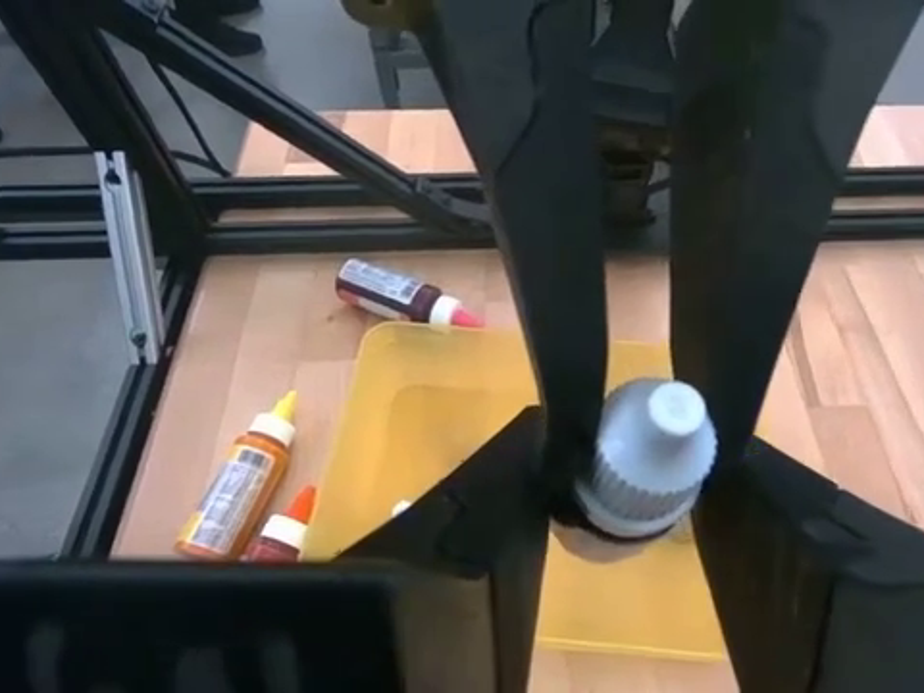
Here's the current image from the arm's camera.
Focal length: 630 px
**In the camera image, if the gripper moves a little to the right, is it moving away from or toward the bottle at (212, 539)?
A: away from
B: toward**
A

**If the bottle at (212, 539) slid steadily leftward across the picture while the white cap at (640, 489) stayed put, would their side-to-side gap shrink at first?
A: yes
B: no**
B

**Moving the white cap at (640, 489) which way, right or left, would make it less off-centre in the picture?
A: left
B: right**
A

